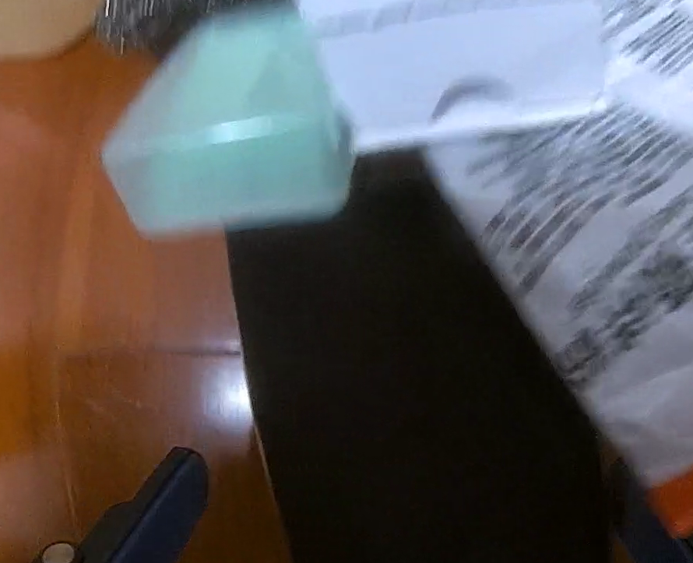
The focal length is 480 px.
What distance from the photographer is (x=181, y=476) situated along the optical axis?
0.102 m

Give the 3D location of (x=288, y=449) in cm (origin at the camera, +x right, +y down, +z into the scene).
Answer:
(-1.5, 4.3, 11.7)

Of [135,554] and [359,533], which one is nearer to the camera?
[135,554]

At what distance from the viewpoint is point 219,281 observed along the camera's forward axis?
0.417ft

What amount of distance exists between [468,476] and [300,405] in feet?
0.151

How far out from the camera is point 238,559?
115 mm

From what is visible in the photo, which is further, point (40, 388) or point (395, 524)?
point (40, 388)

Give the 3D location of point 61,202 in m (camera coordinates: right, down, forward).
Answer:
(-0.097, -0.028, 0.141)

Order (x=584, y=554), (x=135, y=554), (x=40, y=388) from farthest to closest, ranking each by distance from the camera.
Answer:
(x=40, y=388), (x=584, y=554), (x=135, y=554)

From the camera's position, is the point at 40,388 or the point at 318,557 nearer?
the point at 318,557

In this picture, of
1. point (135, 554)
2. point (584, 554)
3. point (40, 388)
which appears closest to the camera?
point (135, 554)

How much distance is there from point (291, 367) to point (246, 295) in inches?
0.89

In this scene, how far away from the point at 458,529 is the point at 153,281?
0.351ft

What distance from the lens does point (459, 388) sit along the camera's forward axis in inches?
4.45

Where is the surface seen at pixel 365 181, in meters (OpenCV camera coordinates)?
(0.005, -0.026, 0.124)

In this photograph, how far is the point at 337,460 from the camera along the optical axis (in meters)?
0.115

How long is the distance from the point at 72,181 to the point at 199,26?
0.065m

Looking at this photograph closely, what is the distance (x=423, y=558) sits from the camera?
107mm

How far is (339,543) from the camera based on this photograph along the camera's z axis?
0.365ft

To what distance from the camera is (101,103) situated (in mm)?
144

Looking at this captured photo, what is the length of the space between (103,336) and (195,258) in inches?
1.51

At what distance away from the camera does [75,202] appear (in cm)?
14.0

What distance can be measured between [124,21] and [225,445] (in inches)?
5.16
